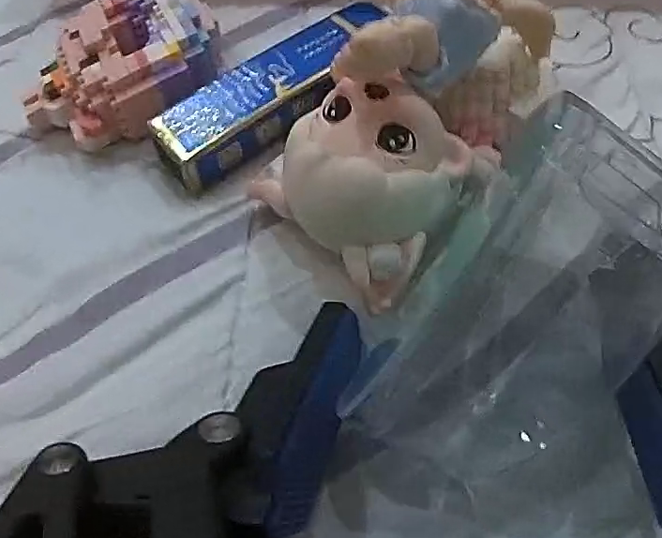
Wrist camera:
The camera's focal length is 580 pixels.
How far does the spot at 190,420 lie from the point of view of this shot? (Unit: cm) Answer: 11.3 centimetres
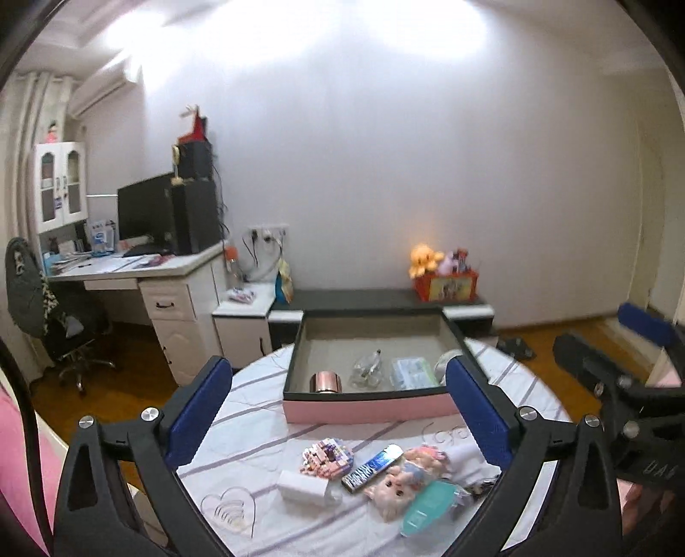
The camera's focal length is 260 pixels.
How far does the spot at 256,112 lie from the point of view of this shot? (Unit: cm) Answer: 119.1 centimetres
